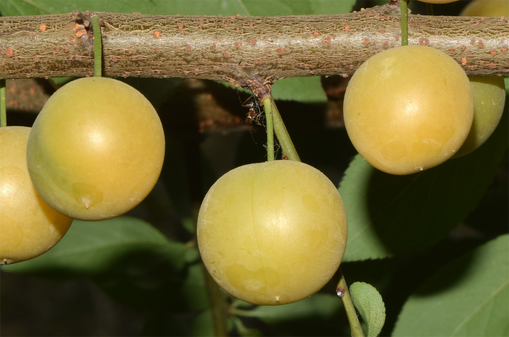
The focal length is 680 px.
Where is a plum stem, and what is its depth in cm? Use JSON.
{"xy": [282, 132], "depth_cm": 13.0}
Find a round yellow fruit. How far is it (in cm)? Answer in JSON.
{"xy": [272, 231], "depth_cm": 11.8}
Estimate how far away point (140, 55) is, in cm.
13.5
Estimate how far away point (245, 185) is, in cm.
12.2
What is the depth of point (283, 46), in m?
0.14
